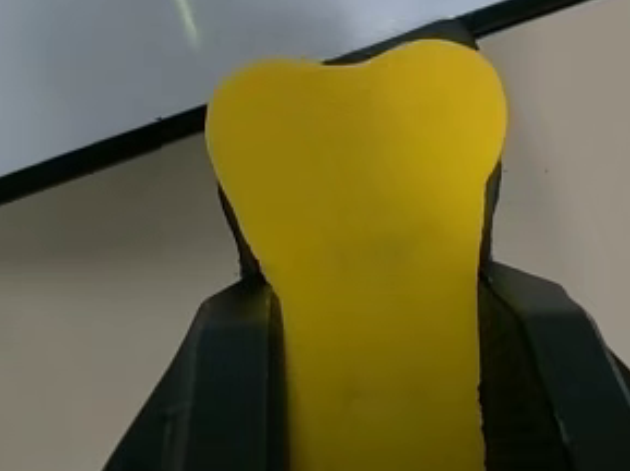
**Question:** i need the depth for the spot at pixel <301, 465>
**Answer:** That's 81 millimeters.

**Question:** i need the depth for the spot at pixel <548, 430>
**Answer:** That's 68 millimeters.

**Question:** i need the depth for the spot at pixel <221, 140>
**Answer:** That's 93 millimeters.

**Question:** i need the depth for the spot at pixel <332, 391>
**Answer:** That's 84 millimeters.

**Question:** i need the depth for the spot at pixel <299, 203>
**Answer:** That's 89 millimeters.

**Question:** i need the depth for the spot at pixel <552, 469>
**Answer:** That's 67 millimeters.

